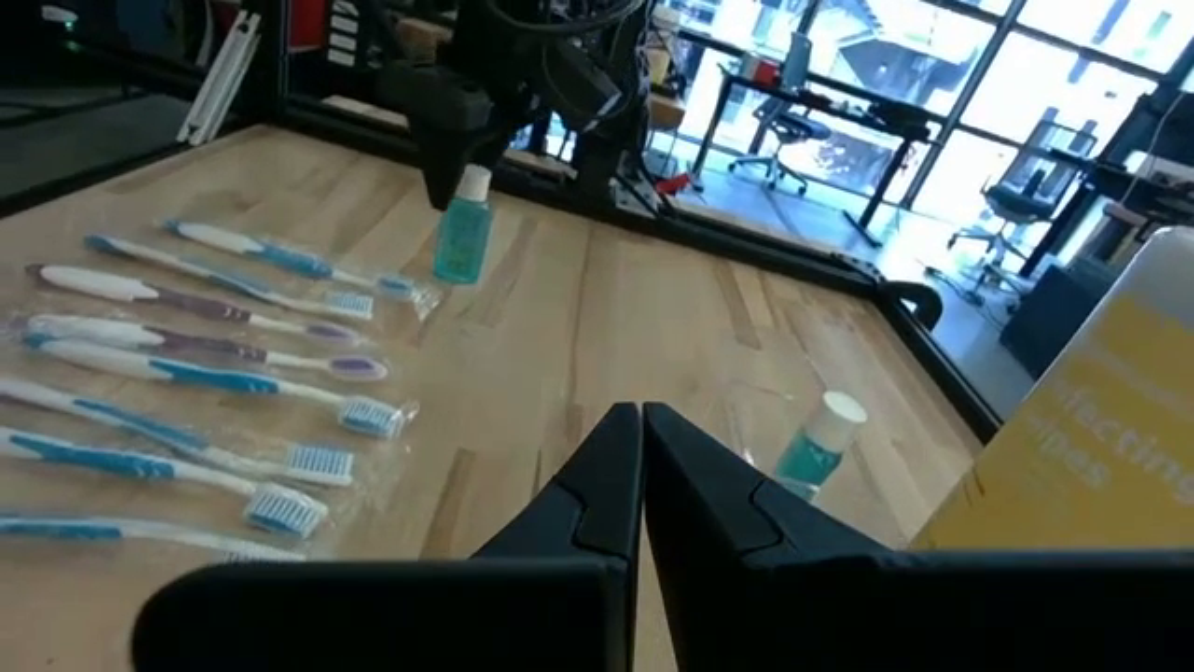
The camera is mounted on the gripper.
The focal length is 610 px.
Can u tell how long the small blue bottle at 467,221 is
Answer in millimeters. 92 mm, roughly.
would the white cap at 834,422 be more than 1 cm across Yes
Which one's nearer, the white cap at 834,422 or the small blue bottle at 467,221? The white cap is closer to the camera.
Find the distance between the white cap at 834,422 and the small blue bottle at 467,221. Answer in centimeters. ~29.7 cm
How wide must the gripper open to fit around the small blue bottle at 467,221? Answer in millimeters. Somewhere near 36 mm.
